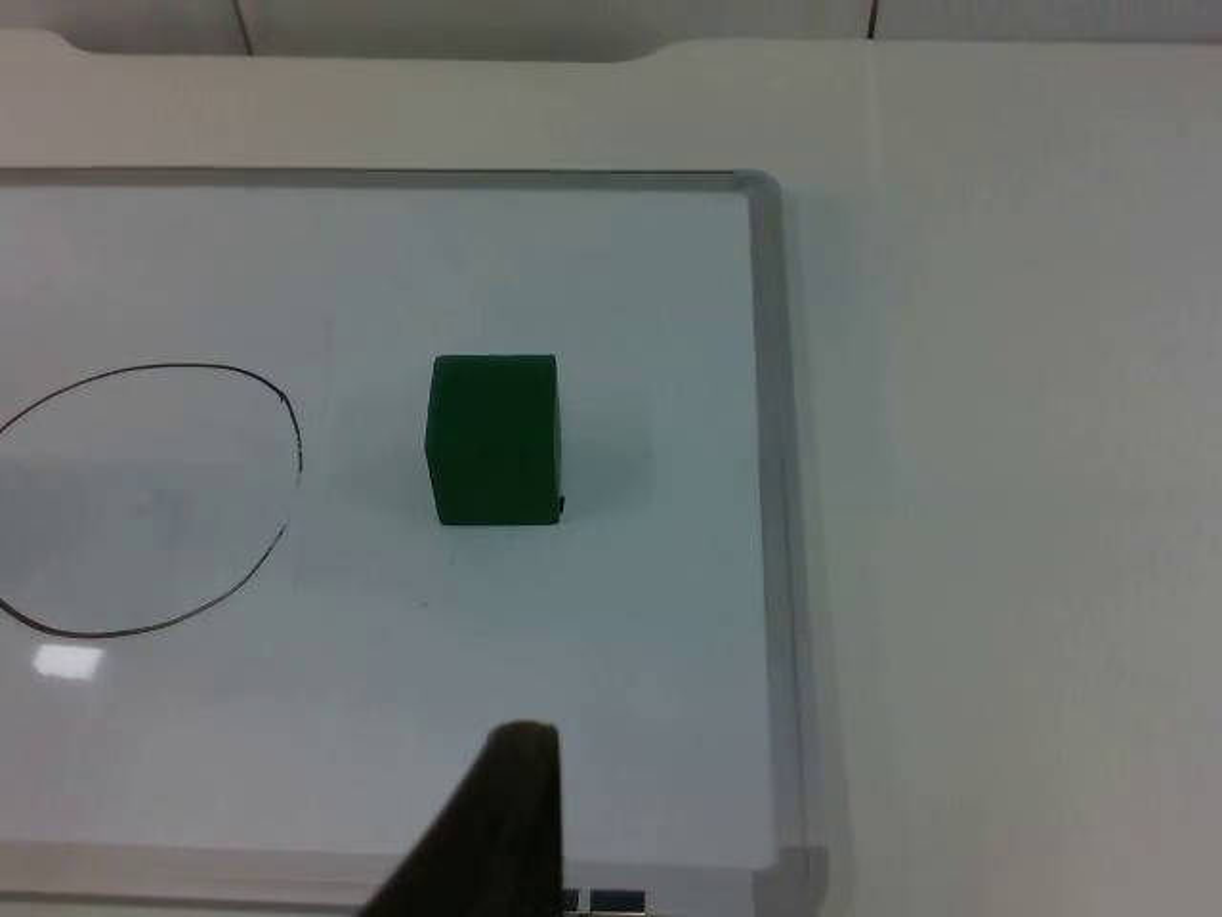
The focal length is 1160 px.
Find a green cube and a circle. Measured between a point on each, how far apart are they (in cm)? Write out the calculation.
Green cube: pixel (495, 438), depth ~ 43.0 cm
Circle: pixel (153, 499), depth ~ 48.5 cm
Gap across the image ~ 14.8 cm
Depth gap = 48.5 - 43.0 = 5.5 cm
Total distance = sqrt(gap across the image**2 + depth gap**2) = sqrt(14.8**2 + 5.5**2) = 15.8 cm
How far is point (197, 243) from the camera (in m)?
0.588
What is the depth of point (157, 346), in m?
0.543
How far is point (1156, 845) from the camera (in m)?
0.380
